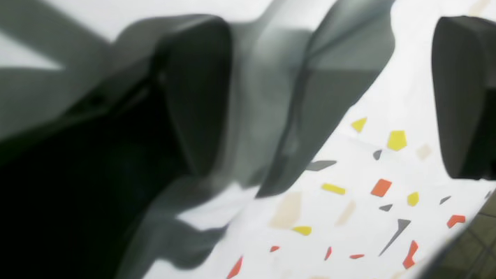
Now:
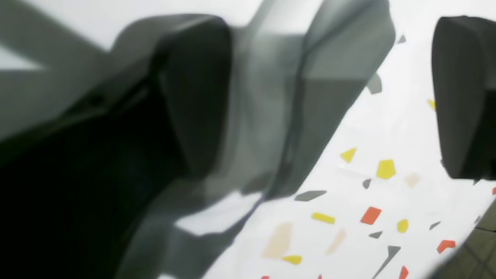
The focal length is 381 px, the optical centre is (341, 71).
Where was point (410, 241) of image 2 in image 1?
[420, 215]
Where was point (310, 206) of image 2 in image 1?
[320, 176]
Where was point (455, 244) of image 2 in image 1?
[465, 219]
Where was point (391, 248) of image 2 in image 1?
[401, 221]
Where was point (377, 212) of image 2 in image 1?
[388, 184]
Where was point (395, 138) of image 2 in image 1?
[407, 108]
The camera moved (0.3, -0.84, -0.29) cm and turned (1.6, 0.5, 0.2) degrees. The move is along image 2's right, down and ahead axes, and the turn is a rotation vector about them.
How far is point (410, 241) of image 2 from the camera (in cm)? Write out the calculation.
In image 1: (420, 215)
Lens distortion: small
Without the rotation = (420, 215) rotated by (-1.6, -0.5, -0.2) degrees = (418, 227)
Shift in y = 227 - 241 = -14 px
Pixels from centre = 227 - 71 = 156 px
Depth = (focal length × move down - pixels from centre × move ahead) / shift = (381 × (-0.84) - 156 × (-0.29)) / (-14) = (-320.04 - (-45.24)) / (-14) = -274.8 / (-14) = 19.6 cm
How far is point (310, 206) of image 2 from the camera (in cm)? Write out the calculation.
In image 1: (320, 176)
Lens distortion: small
Without the rotation = (320, 176) rotated by (-1.6, -0.5, -0.2) degrees = (317, 188)
Shift in y = 188 - 206 = -18 px
Pixels from centre = 188 - 71 = 117 px
Depth = (focal length × move down - pixels from centre × move ahead) / shift = (381 × (-0.84) - 117 × (-0.29)) / (-18) = (-320.04 - (-33.93)) / (-18) = -286.11 / (-18) = 15.9 cm
